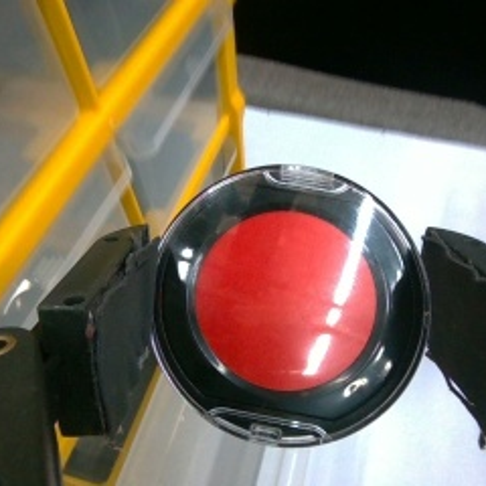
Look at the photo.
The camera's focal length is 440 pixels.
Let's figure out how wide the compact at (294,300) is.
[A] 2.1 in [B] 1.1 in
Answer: [A]
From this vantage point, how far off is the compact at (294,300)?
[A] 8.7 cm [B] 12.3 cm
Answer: [A]
